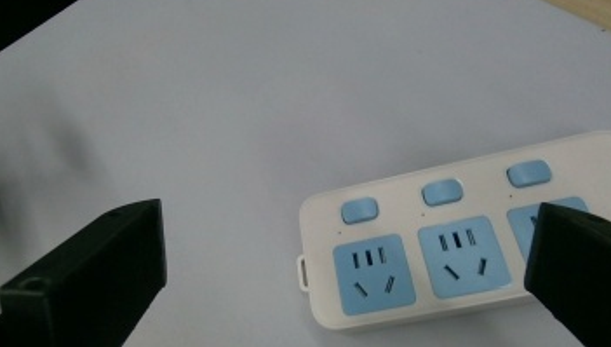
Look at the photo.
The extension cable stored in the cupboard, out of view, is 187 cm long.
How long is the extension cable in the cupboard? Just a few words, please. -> 187 cm
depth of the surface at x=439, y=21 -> ~10.8 inches
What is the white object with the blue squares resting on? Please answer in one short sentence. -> It is resting on a plain pale grey surface.
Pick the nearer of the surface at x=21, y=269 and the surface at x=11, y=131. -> the surface at x=21, y=269
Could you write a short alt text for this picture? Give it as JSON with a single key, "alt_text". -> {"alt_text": "A white power strip with blue sockets and switches on a pale grey surface, with dark gripper fingers at the left and right edges."}
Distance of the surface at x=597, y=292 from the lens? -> ~2.8 inches
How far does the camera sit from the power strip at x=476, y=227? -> ~7.0 inches
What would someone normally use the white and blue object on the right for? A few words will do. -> Plugging in electrical devices
